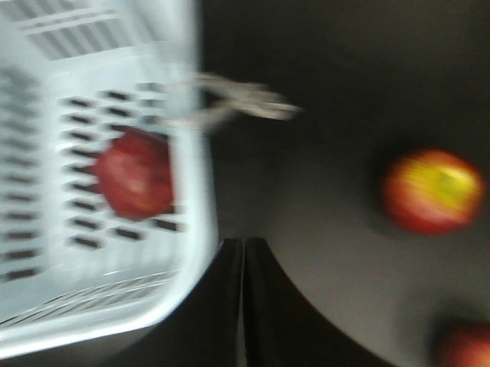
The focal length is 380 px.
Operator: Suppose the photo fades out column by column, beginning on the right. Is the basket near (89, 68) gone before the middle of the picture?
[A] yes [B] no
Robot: [B] no
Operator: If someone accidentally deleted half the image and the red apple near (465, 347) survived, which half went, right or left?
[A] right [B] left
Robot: [B] left
